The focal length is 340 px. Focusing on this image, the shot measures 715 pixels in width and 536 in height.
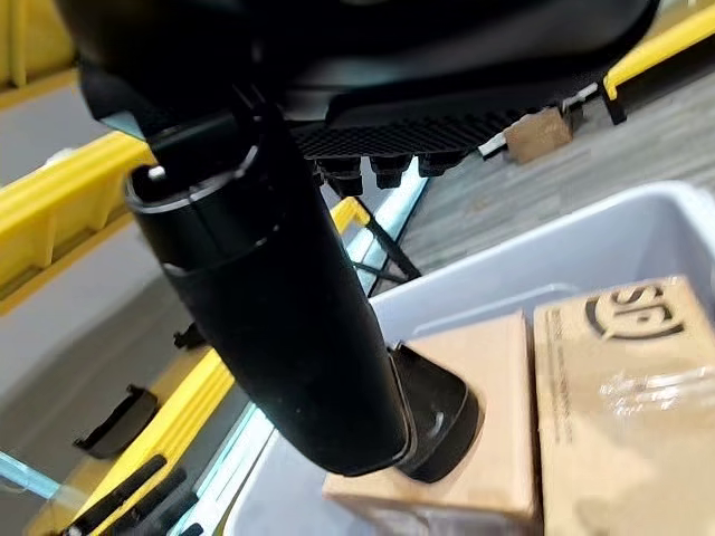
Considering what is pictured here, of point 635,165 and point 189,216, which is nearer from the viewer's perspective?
point 189,216

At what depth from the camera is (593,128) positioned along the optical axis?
1.413 m

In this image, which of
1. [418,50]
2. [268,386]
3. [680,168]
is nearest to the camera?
[418,50]

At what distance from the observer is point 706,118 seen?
100.3 cm

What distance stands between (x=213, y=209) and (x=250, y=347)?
2.6cm

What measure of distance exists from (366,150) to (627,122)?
168.4 cm

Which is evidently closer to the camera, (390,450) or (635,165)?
(390,450)

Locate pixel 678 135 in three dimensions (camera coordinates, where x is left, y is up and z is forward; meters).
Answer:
(-0.998, 0.442, 1.035)

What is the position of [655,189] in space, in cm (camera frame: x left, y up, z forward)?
(-27.6, 8.2, 31.0)

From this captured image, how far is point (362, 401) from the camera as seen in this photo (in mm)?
72

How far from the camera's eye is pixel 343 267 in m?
0.066

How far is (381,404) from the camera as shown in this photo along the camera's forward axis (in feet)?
0.250

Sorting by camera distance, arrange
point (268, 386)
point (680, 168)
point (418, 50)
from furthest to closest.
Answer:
point (680, 168) → point (268, 386) → point (418, 50)

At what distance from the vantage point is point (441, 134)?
0.214ft

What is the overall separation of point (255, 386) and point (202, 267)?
2.8cm

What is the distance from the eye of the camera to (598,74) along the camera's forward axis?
52mm

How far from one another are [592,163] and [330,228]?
1518 millimetres

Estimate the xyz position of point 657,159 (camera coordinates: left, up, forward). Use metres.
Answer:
(-0.920, 0.364, 1.027)

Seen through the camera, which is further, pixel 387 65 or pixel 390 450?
pixel 390 450

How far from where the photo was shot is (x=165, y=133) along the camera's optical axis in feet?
0.157

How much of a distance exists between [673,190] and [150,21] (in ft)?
1.330

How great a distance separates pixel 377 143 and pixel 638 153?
1437mm

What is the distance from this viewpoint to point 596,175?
3.859ft
